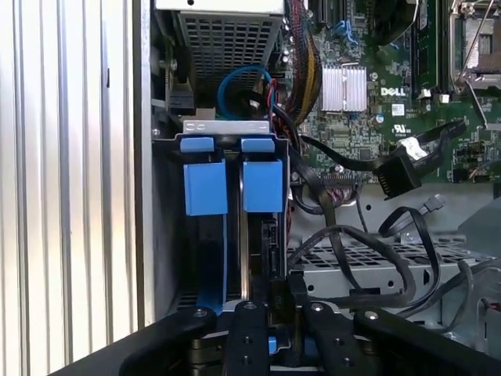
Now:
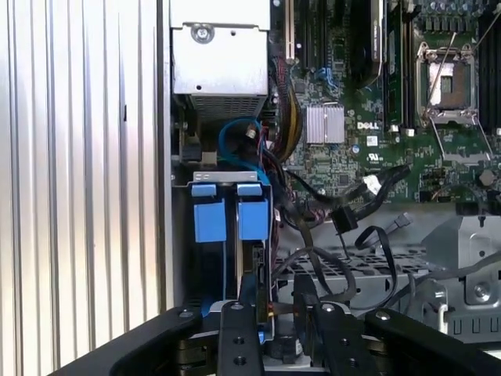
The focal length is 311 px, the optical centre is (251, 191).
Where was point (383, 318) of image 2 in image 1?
on the gripper
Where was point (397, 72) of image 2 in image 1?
[430, 25]
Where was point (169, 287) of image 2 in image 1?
[148, 275]
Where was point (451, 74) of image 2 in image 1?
[491, 31]
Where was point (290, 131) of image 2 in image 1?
[307, 86]
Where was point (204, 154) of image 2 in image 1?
[199, 110]
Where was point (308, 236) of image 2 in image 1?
[332, 213]
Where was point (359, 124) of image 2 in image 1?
[383, 89]
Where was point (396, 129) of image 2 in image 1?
[428, 94]
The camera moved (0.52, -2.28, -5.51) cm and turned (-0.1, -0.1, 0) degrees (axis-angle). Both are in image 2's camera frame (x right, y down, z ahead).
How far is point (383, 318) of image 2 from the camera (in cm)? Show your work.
Match in image 1: it moves with the camera, so can't triangulate
Depth by eye ≈ 10.6 cm
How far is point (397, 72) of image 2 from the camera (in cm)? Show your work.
Match in image 1: (430, 25)
Lens distortion: small
With the camera's turn undone = (430, 25) rotated by (0.1, 0.1, 0) degrees = (431, 24)
Parallax in y = 24 − 72 = -48 px
Pixels from centre = 24 − 191 = -167 px
Depth = (focal length × move down − pixels from centre × move ahead) / parallax = (311 × (-2.28) − (-167) × (-5.51)) / (-48) = (-709.08 − 920.17) / (-48) = -1629.25 / (-48) = 33.9 cm
